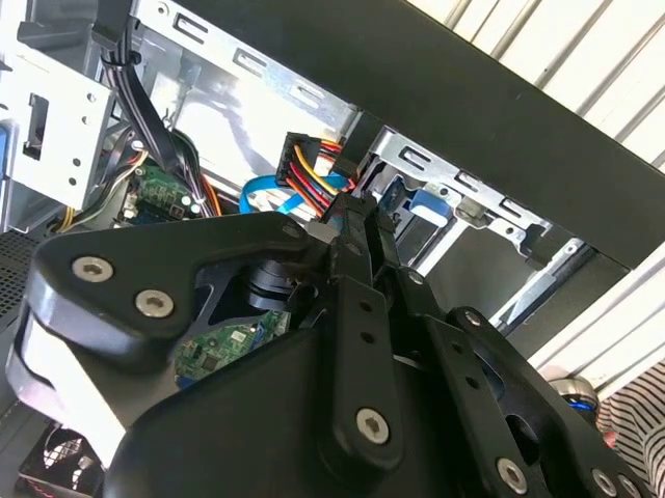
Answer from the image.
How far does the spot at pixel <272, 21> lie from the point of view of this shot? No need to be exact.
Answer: 0.13 meters
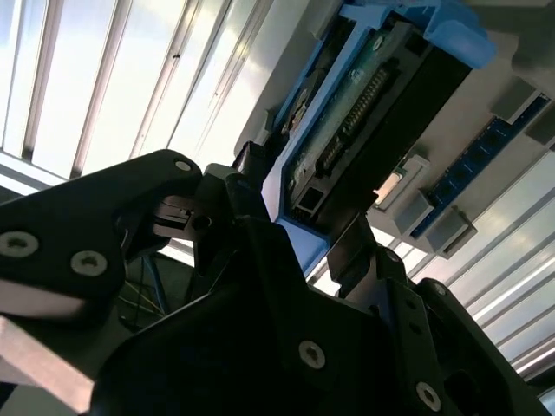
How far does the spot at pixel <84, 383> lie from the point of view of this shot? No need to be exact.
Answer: 0.06 meters
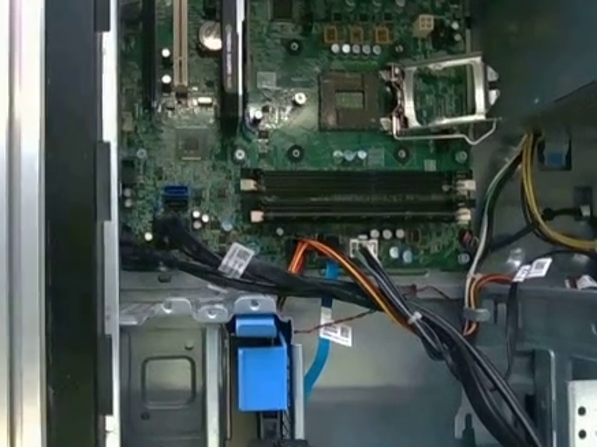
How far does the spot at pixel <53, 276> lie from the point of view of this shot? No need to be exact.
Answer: 0.20 meters
